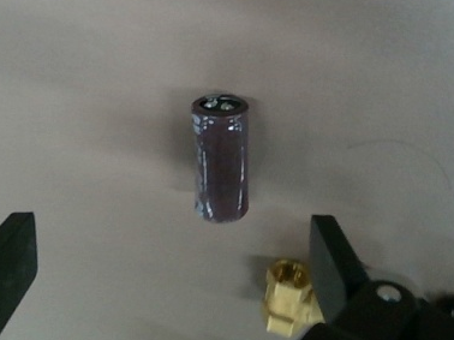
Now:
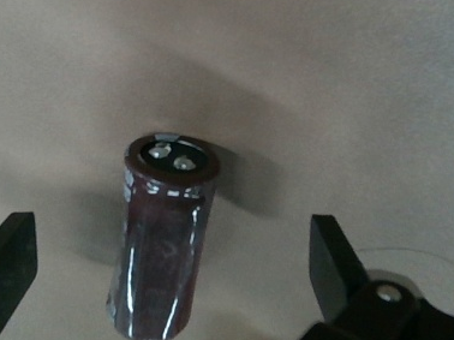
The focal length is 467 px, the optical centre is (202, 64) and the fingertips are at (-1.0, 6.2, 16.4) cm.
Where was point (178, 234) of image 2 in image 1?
[232, 148]
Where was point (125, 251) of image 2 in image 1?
[200, 165]
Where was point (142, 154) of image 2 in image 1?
[200, 106]
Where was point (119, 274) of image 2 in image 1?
[201, 183]
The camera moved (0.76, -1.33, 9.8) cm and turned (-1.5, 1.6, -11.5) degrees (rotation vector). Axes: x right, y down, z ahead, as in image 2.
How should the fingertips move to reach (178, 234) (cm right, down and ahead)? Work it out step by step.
Same point in image 1: (232, 148)
Lens distortion: small
Corrected for the turn = (232, 148) rotated by (1.5, -1.6, 11.5) degrees = (203, 138)
Parallax in y = 138 - 234 = -96 px
Pixels from centre = 138 - 64 = 74 px
Depth = (focal length * move down - pixels from centre * move ahead) / parallax = (467 * (-1.33) - 74 * 9.8) / (-96) = (-621.11 - 725.2) / (-96) = -1346.31 / (-96) = 14.0 cm
Right of the camera = (x - centre x) * depth / focal length = (178 - 202) * 14.0 / 467 = -0.7 cm
Down from the camera = (y - centre y) * depth / focal length = (234 - 64) * 14.0 / 467 = 5.1 cm
From the fingertips = (right, down, depth) - fingertips = (-0.7, 5.1, 14.0) - (-1.0, 6.2, 16.4) = (0.3, -1.1, -2.4) cm
Between the fingers? maybe
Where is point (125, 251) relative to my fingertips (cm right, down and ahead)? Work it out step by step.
Same point in image 1: (200, 165)
Lens distortion: small
Corrected for the turn = (200, 165) rotated by (1.5, -1.6, 11.5) degrees = (168, 149)
Parallax in y = 149 - 251 = -102 px
Pixels from centre = 149 - 64 = 85 px
Depth = (focal length * move down - pixels from centre * move ahead) / parallax = (467 * (-1.33) - 85 * 9.8) / (-102) = (-621.11 - 833) / (-102) = -1454.11 / (-102) = 14.3 cm
Right of the camera = (x - centre x) * depth / focal length = (125 - 202) * 14.3 / 467 = -2.4 cm
Down from the camera = (y - centre y) * depth / focal length = (251 - 64) * 14.3 / 467 = 5.7 cm
From the fingertips = (right, down, depth) - fingertips = (-2.4, 5.7, 14.3) - (-1.0, 6.2, 16.4) = (-1.4, -0.5, -2.1) cm
Between the fingers? yes
